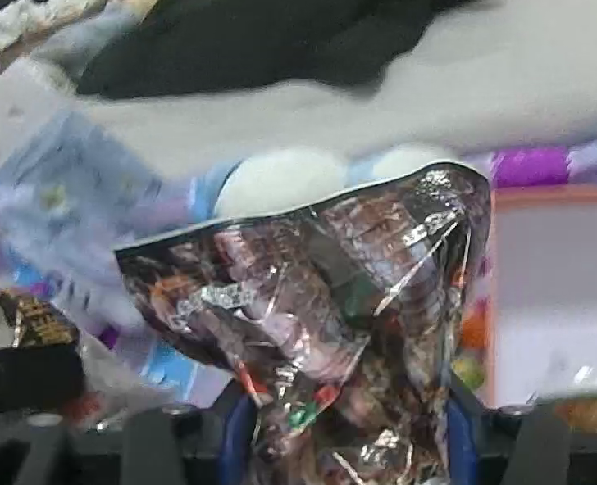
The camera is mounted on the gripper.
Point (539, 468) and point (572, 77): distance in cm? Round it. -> Best guess: 66 cm.
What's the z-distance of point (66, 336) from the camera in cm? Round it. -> Approximately 24 cm.
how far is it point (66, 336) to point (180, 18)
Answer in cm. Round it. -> Somewhere around 69 cm.
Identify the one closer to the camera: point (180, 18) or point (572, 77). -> Point (572, 77) is closer.
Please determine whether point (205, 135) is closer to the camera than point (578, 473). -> no
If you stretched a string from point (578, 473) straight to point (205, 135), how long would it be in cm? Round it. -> They're about 70 cm apart.
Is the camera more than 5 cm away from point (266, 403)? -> yes
